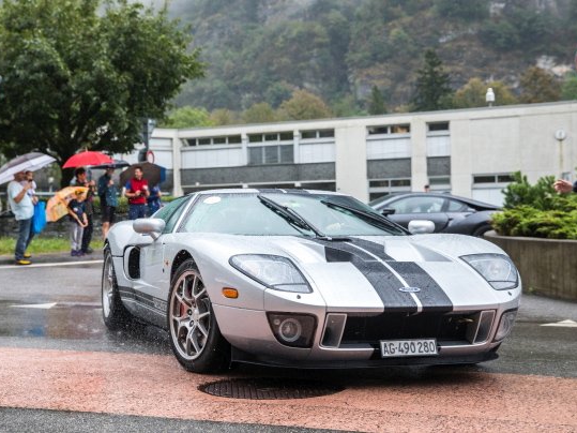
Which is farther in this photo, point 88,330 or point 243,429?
point 88,330

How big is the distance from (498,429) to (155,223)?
9.57 ft

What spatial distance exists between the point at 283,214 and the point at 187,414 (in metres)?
2.03

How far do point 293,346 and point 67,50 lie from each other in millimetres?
26046

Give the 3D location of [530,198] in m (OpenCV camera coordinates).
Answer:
(3.57, -0.26, 12.35)

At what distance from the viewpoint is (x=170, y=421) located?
378cm

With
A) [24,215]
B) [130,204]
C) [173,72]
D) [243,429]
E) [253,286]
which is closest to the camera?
[243,429]

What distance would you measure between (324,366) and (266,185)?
170 ft

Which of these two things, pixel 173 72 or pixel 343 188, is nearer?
pixel 173 72

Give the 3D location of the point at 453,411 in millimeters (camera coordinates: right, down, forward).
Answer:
(794, 936, 4037)

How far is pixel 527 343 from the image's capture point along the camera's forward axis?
6334mm

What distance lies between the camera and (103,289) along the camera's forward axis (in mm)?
7395

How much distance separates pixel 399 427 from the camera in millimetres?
3711

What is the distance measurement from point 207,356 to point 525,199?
28.5 ft

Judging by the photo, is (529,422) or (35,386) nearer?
(529,422)

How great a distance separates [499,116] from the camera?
49.7 metres

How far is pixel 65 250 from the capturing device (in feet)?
57.5

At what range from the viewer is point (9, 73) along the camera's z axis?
2726cm

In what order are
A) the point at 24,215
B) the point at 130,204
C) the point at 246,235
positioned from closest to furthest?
the point at 246,235, the point at 24,215, the point at 130,204

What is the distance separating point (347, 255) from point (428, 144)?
162ft

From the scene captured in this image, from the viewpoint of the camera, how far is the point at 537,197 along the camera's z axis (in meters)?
12.2

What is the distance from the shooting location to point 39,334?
662 cm

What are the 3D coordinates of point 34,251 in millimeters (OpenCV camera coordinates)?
(-5094, 699, 16899)
